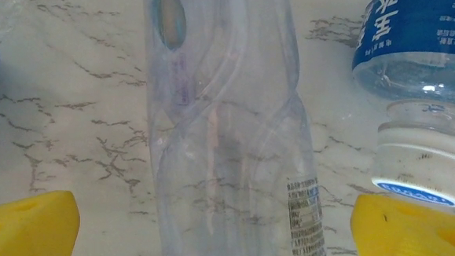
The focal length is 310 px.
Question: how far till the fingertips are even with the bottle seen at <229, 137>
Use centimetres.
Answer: 4.8 cm

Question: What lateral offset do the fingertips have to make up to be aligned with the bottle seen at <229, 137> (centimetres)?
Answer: right 0.6 cm

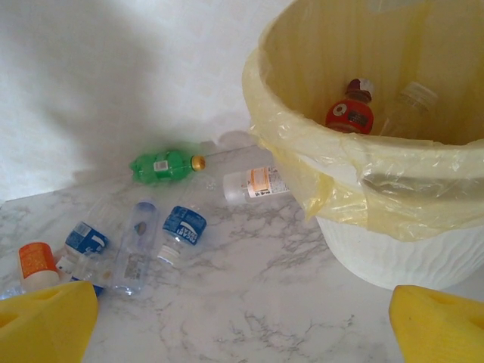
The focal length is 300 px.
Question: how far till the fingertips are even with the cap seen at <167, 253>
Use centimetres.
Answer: 31.7 cm

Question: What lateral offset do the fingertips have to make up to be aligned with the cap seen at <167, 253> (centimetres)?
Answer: left 12.4 cm

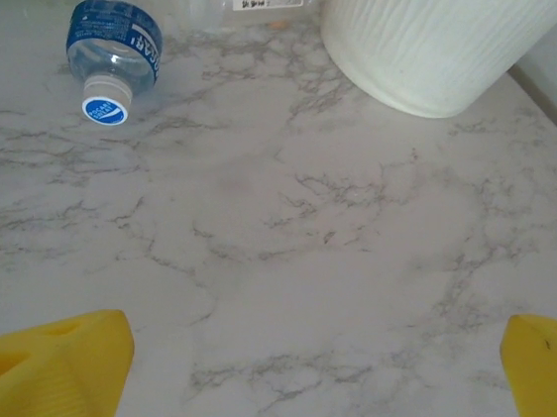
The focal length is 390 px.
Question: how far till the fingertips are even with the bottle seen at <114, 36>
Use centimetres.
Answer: 23.0 cm

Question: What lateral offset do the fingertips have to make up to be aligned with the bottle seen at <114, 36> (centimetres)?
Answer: left 14.7 cm

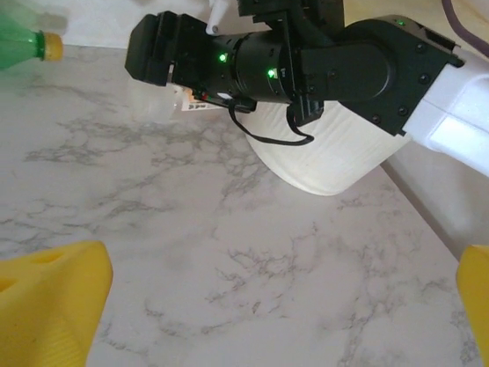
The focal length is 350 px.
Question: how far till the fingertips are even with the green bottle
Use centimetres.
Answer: 28.4 cm

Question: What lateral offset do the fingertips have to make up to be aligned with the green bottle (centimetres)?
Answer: left 26.9 cm

